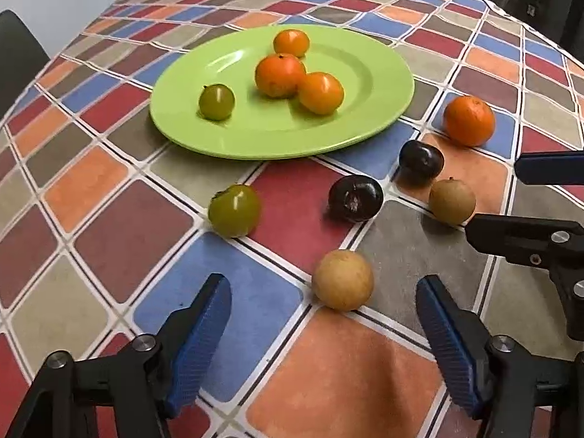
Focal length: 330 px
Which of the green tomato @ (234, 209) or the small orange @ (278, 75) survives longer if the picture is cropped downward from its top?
the green tomato

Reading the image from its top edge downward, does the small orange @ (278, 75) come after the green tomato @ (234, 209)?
no

